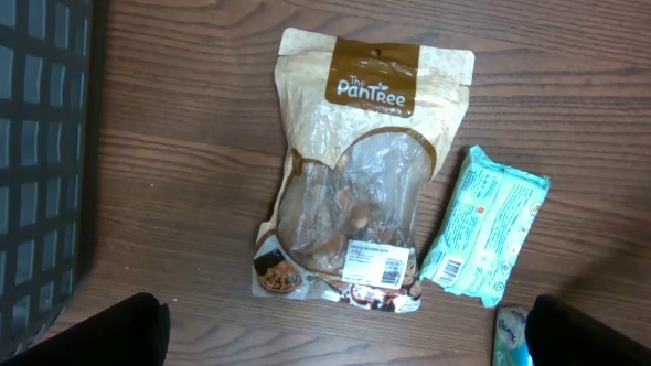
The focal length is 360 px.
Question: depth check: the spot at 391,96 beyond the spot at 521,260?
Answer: no

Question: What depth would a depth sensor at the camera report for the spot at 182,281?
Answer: About 32.6 centimetres.

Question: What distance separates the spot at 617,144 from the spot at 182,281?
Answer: It's about 41.2 centimetres.

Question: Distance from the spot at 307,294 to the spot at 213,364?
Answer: 11.9 centimetres or so.

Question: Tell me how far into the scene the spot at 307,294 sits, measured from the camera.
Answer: That's 30.8 centimetres.

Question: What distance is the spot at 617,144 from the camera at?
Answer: That's 31.3 centimetres.

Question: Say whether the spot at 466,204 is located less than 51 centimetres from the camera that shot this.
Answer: yes

